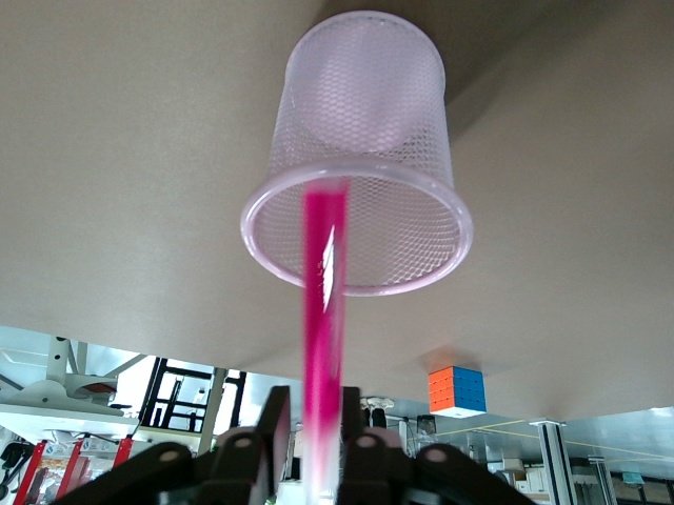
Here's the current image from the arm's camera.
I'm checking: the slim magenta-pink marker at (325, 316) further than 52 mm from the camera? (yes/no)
Yes
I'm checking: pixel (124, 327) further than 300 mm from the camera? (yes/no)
Yes
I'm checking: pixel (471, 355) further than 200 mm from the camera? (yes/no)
Yes
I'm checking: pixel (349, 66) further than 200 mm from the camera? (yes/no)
No
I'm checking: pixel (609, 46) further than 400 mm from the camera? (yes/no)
No
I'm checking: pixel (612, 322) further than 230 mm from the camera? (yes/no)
Yes
